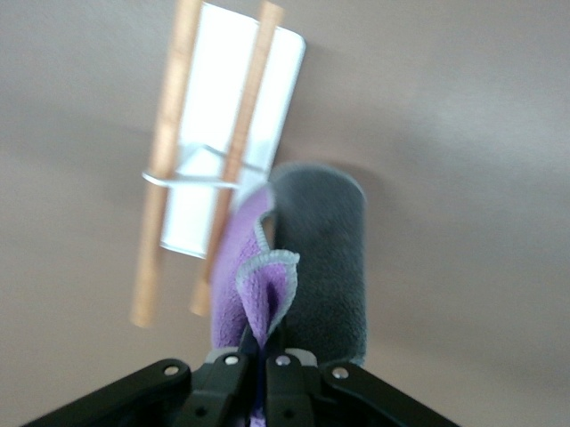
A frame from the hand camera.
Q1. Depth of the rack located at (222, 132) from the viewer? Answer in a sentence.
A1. Its depth is about 34 centimeters.

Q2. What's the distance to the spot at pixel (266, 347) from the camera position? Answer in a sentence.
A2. It's about 14 centimeters away.

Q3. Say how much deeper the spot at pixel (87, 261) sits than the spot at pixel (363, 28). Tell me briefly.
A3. Around 8 centimeters deeper.

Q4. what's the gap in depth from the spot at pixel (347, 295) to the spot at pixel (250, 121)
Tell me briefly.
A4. Roughly 6 centimeters farther from the camera.

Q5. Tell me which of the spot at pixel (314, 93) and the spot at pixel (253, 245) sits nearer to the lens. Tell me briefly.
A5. Looks like the spot at pixel (253, 245).

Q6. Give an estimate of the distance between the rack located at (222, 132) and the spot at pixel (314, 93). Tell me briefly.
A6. Roughly 10 centimeters in a straight line.

